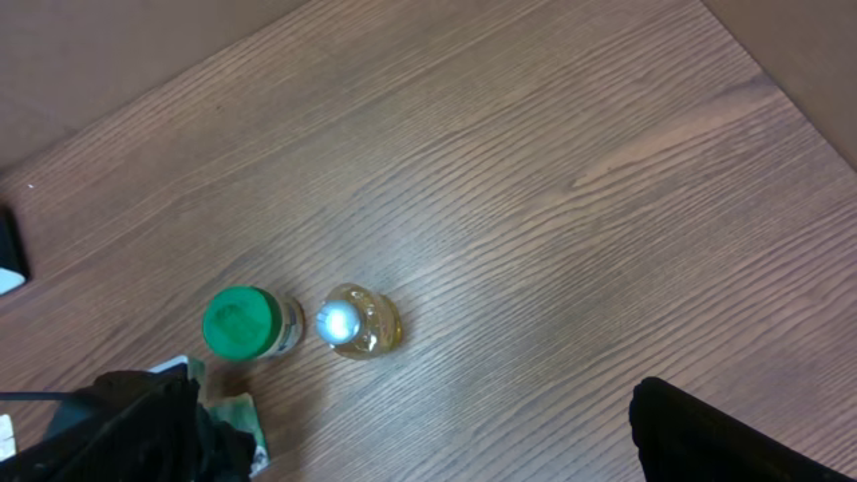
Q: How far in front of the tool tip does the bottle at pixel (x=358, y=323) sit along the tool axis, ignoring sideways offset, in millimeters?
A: 236 mm
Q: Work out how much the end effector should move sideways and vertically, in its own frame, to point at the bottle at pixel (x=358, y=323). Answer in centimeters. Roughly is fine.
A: left: 6 cm, down: 15 cm
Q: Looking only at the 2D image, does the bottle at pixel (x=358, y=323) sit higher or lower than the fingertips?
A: higher
